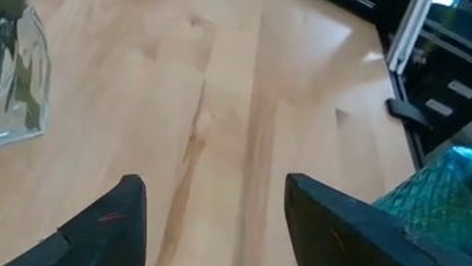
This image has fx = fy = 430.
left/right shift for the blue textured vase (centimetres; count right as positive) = 14
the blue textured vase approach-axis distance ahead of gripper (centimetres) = 11
